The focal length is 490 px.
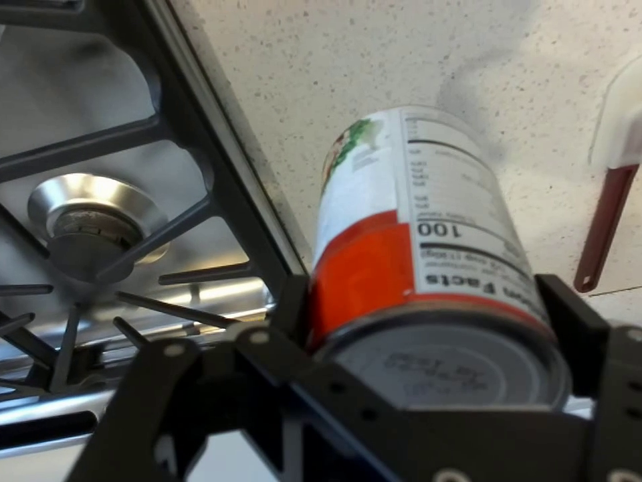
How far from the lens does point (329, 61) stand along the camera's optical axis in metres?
0.29

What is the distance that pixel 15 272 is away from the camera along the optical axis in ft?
1.37

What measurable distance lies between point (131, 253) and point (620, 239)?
397mm

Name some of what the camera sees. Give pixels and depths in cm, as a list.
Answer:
- can [422,214]: 14.1 cm

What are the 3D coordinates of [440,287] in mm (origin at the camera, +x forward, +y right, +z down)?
(121, 30, 12)

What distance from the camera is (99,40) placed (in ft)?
0.97

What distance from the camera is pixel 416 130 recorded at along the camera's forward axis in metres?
0.17

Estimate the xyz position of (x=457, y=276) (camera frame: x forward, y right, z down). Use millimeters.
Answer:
(124, 35, 9)

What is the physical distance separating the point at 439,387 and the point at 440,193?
0.186 ft

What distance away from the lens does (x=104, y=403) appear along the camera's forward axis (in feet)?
1.60

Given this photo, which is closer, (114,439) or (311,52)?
(114,439)

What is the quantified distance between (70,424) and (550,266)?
50.1 centimetres

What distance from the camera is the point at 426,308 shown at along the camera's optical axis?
118mm

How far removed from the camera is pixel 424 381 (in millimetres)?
132

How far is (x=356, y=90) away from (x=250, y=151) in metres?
0.08

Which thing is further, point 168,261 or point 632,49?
point 168,261

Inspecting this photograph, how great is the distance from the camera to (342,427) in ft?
0.27

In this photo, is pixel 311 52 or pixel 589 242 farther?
pixel 589 242
